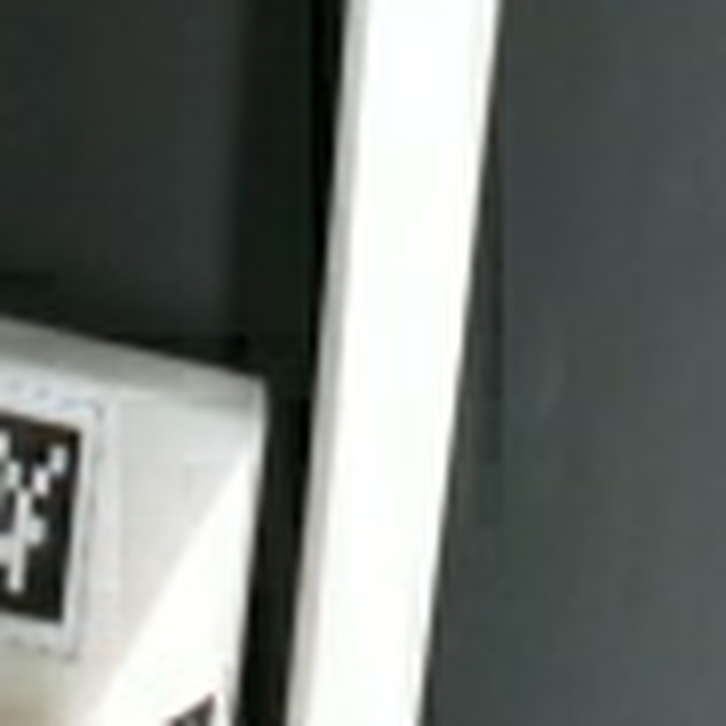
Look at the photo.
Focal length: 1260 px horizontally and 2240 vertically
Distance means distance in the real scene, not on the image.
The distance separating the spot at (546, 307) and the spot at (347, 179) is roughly 5.4 cm.
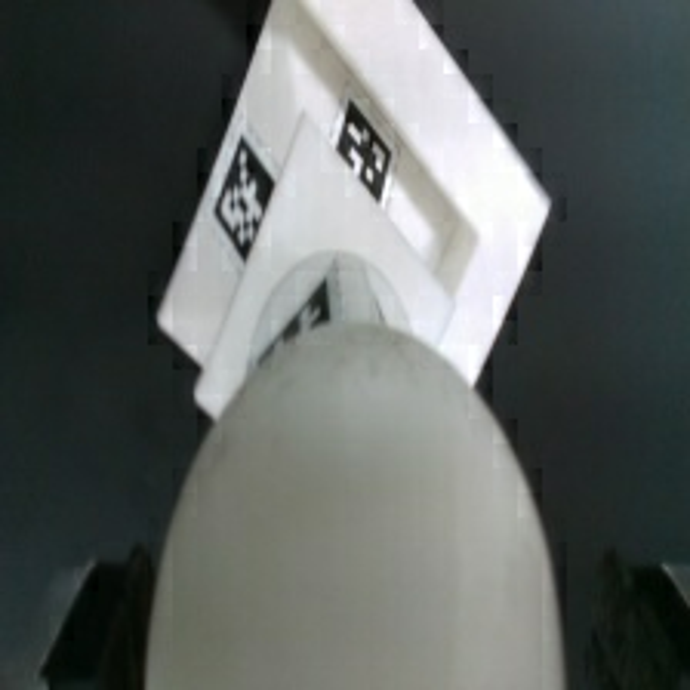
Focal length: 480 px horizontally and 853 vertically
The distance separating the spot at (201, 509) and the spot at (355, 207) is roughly 8.2 cm.
